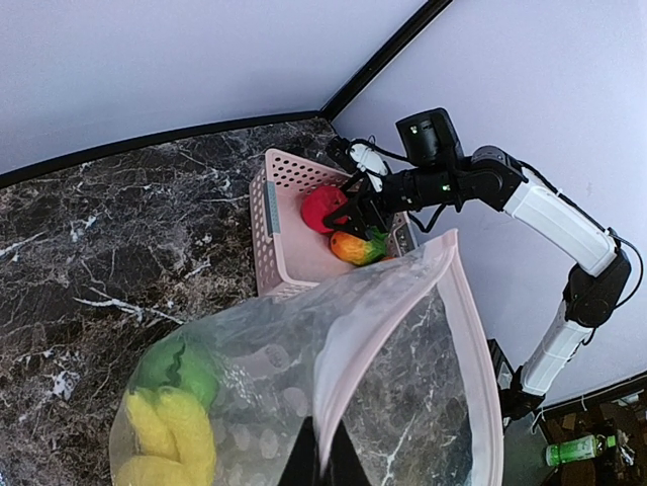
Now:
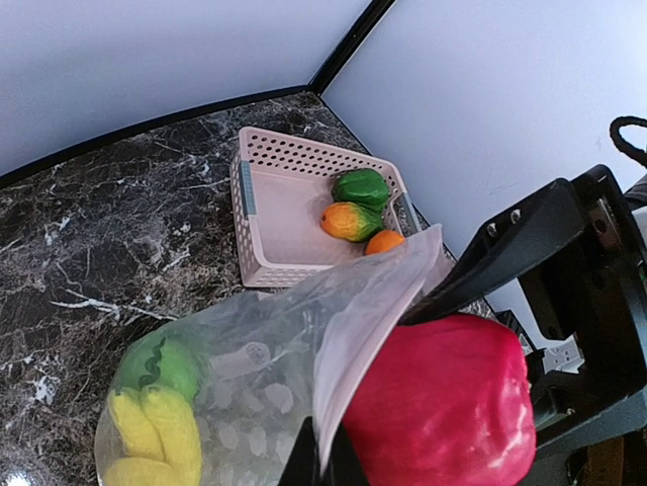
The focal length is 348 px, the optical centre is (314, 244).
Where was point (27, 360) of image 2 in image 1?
[46, 354]
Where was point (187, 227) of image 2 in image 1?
[208, 238]
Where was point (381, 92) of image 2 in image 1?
[390, 125]
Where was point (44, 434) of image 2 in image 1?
[60, 429]
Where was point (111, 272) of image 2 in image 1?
[135, 275]
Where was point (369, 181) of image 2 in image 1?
hidden
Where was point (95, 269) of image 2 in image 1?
[120, 270]
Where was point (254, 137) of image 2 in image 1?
[277, 159]
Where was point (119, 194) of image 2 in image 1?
[145, 200]
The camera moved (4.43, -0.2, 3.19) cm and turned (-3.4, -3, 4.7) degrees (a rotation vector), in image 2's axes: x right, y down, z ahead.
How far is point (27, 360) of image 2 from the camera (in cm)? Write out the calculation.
Match in image 1: (46, 354)
Lens distortion: too large to triangulate
Depth ~ 25.4 cm
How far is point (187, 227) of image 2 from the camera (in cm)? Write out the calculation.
Match in image 1: (208, 238)
Lens distortion: too large to triangulate
Depth ~ 42.7 cm
